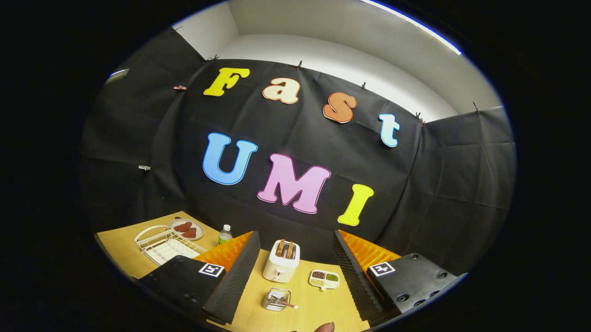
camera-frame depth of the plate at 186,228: 600 mm.
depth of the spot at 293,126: 856 mm.
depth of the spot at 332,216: 842 mm.
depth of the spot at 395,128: 880 mm.
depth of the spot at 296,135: 854 mm.
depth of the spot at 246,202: 814 mm.
